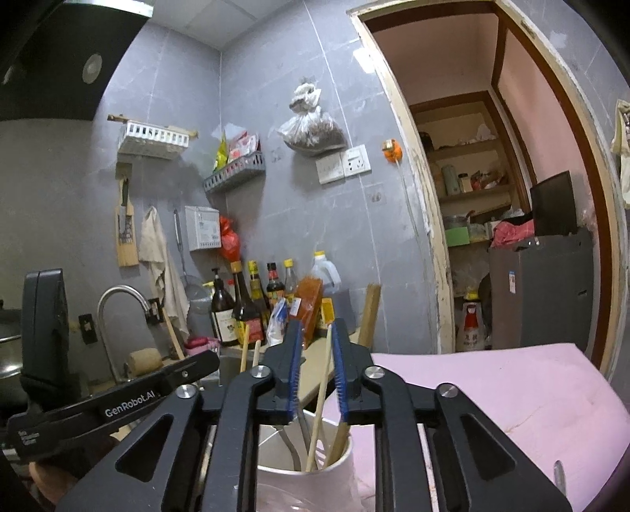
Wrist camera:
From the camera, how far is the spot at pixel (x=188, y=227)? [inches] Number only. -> 31.1
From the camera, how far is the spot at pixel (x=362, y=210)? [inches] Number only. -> 27.6
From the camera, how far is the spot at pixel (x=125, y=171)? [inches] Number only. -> 23.2
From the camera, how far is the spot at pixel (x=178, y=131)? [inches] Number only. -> 25.9
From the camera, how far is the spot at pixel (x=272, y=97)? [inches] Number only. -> 32.2
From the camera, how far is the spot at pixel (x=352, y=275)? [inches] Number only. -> 28.9
